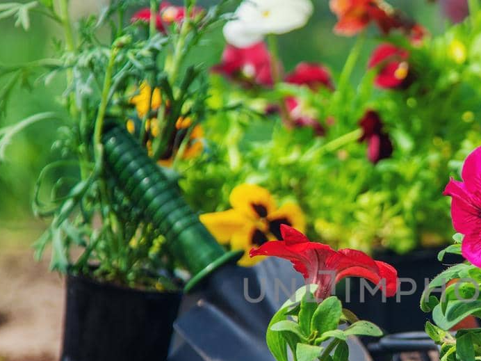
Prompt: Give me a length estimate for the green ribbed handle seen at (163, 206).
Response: It measures roughly 12.1 cm.

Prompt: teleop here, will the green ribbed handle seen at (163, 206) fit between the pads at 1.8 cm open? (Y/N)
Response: N.

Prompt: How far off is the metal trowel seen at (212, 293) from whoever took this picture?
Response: Around 85.2 cm.

